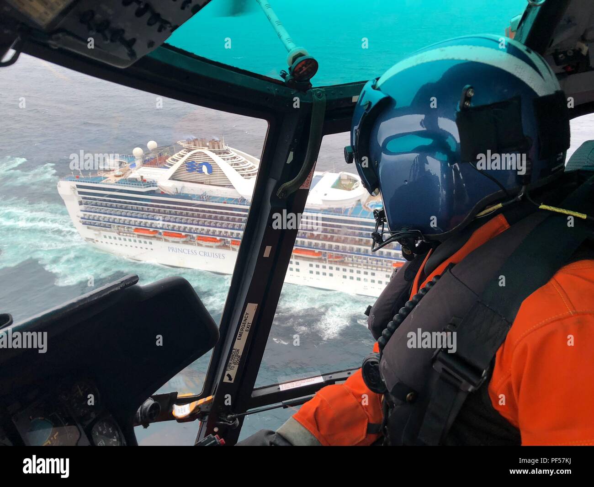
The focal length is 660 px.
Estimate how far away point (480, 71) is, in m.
0.859
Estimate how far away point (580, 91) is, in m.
1.544
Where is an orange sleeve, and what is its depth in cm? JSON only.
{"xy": [342, 414], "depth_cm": 107.0}
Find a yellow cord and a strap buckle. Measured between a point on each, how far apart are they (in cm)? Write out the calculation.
Yellow cord: pixel (540, 207), depth: about 86.3 cm
Strap buckle: pixel (458, 371), depth: about 79.4 cm
Difference in the image plane: about 23.6 cm
Depth difference = 86.3 - 79.4 = 6.9 cm
Total distance = sqrt(difference in the image plane^2 + depth difference^2) = sqrt(23.6^2 + 6.9^2) = 24.6 cm
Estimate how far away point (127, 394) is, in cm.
92.8
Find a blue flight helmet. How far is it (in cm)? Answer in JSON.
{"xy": [457, 135], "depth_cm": 85.6}
